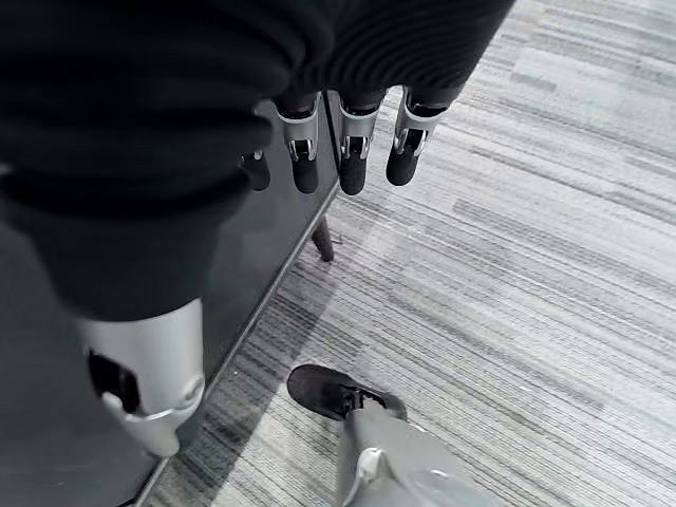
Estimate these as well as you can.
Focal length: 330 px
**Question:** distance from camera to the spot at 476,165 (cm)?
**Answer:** 63.9

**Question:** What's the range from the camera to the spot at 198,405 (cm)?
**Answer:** 8.8

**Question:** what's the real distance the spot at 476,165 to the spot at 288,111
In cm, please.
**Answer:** 62.1

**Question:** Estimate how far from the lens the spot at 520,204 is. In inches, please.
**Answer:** 23.7

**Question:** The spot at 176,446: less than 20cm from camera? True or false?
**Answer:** true

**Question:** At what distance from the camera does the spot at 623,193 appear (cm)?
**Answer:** 58.3

